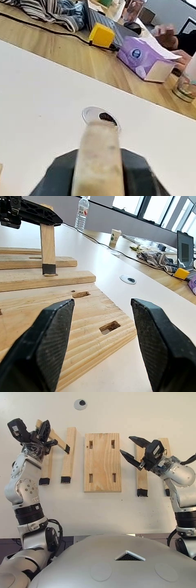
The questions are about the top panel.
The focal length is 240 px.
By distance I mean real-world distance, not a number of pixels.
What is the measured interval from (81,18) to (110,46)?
0.403 ft

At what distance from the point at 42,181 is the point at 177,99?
64.4cm

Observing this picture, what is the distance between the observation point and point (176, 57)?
2.180ft

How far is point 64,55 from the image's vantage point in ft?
1.77

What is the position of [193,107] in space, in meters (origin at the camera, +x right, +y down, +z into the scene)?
(0.260, 0.028, 0.674)

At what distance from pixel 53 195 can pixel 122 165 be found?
2.3 cm

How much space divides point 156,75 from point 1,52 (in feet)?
1.35

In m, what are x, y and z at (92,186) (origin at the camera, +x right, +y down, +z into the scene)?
(-0.001, 0.022, 0.058)

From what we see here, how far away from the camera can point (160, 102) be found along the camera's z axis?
593 mm

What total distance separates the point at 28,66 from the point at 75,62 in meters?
0.16

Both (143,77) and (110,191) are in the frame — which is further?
(143,77)

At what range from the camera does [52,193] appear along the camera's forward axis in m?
0.06

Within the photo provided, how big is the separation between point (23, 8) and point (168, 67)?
1.295ft

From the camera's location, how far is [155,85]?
0.67 m

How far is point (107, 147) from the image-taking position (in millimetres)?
72

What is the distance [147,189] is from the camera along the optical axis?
64 mm

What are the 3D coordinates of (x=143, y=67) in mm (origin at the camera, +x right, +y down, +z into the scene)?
(117, -76, 641)

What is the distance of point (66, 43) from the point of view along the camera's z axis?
0.61 metres

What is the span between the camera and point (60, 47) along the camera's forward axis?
0.56 meters
